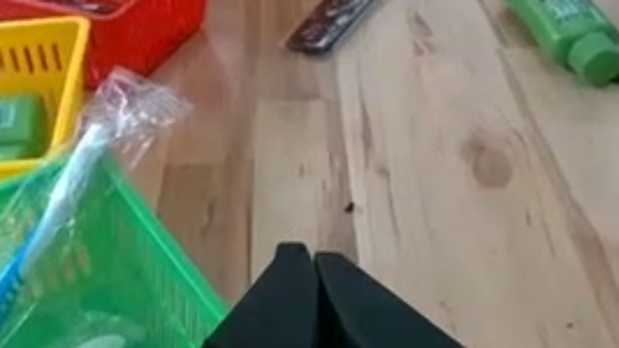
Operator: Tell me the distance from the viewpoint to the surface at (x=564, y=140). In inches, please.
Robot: about 15.7 in
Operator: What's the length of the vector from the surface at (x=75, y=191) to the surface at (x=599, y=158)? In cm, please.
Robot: about 25.6 cm
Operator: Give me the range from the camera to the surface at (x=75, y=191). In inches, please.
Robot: about 10.9 in
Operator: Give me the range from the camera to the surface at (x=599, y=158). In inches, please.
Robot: about 15.2 in
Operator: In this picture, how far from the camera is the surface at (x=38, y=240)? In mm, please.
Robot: about 268 mm
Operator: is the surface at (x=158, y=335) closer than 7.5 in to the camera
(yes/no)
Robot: no
